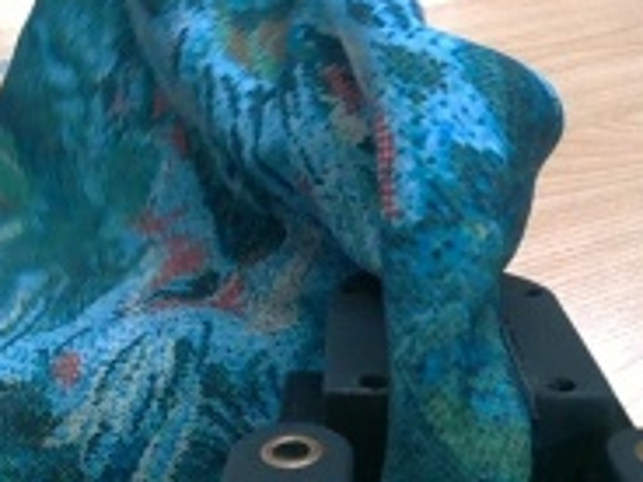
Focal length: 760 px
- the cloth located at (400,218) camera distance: 3.1 inches
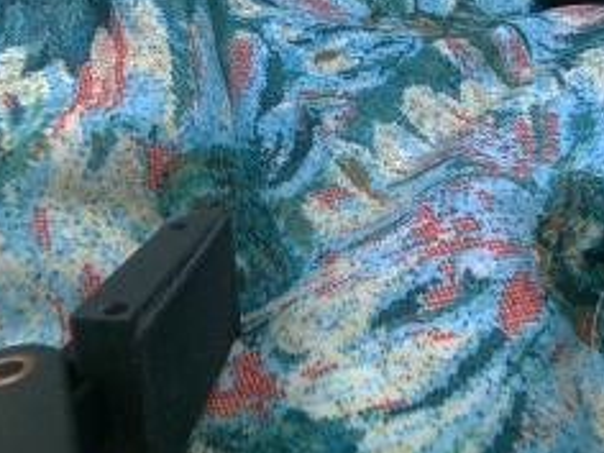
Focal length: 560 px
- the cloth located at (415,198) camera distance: 3.4 inches
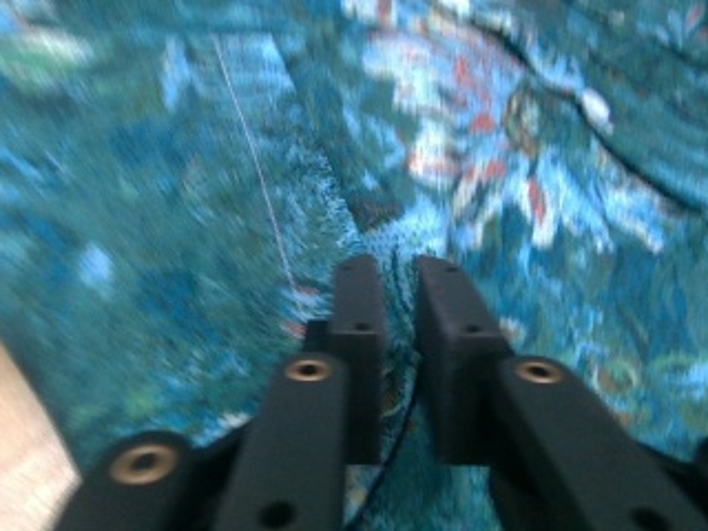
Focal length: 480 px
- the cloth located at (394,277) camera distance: 3.9 inches
